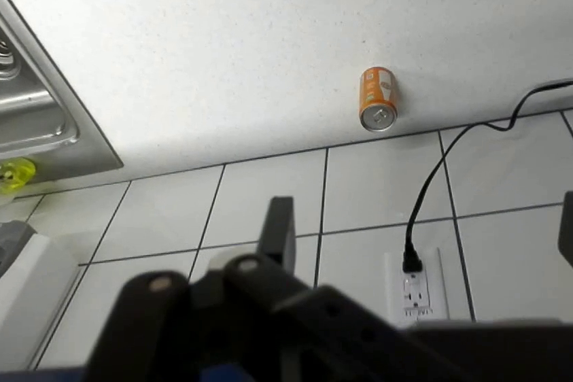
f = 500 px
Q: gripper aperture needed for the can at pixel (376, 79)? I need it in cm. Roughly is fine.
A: Around 5 cm across.
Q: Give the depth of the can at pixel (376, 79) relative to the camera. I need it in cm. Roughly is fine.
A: The can at pixel (376, 79) sits about 77 cm away.
